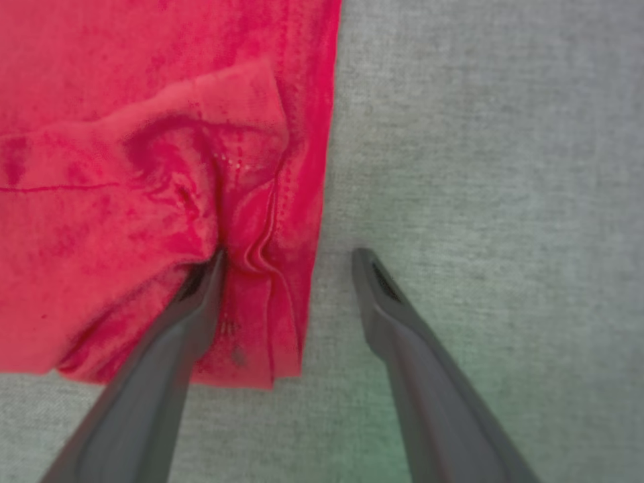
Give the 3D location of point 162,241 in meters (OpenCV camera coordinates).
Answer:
(-0.043, 0.000, 0.085)

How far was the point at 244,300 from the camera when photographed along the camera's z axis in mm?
91

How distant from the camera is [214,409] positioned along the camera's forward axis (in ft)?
0.310

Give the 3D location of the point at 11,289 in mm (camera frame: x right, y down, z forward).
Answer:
(-87, 14, 82)

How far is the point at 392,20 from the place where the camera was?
3.82 inches

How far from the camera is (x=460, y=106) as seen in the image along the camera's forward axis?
3.87 inches

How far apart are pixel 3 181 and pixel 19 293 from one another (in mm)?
32

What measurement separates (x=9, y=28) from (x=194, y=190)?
0.245 ft

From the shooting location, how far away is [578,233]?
0.102 m

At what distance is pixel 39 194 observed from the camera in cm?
8.1

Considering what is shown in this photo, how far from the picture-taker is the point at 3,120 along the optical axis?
0.268ft

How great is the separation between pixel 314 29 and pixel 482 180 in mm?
64

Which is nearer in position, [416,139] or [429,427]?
[429,427]

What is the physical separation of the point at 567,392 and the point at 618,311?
28mm

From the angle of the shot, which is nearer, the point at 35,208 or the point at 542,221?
the point at 35,208

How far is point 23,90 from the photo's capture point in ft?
0.271

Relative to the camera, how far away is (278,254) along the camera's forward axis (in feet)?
0.301

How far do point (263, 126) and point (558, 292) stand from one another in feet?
0.314

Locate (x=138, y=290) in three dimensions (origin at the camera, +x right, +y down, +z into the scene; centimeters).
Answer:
(-5.0, 1.3, 8.4)

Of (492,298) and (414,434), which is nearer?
(414,434)
